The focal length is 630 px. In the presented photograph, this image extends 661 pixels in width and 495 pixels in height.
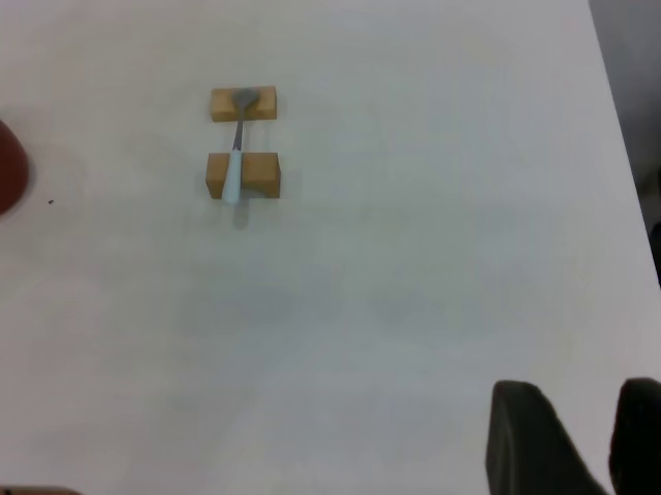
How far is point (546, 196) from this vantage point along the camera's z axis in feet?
1.833

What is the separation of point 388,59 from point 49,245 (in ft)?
1.215

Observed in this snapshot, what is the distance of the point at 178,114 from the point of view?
1.995ft

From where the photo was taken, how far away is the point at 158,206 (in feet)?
1.824

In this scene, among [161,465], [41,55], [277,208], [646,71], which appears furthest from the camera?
[646,71]

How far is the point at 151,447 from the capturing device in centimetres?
45.5

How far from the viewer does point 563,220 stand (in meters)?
0.547

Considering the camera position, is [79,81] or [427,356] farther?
[79,81]

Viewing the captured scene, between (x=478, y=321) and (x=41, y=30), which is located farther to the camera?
(x=41, y=30)

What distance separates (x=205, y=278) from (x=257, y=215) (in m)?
0.075

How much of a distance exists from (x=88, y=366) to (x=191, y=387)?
0.082 metres

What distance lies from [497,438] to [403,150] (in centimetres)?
50.2

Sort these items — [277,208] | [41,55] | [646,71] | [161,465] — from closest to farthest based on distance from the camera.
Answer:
1. [161,465]
2. [277,208]
3. [41,55]
4. [646,71]

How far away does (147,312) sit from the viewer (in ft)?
1.662

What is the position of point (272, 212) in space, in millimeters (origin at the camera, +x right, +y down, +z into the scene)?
(-47, -35, 552)

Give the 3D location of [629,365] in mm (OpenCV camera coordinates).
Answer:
(231, 86, 482)

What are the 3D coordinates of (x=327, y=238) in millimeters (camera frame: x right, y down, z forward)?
(2, -12, 539)

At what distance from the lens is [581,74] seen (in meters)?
0.630

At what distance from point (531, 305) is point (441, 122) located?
200 mm

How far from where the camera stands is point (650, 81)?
3.093ft

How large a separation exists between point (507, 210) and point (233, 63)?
0.310 meters

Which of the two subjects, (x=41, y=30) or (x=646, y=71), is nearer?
(x=41, y=30)

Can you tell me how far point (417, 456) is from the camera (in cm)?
45.0
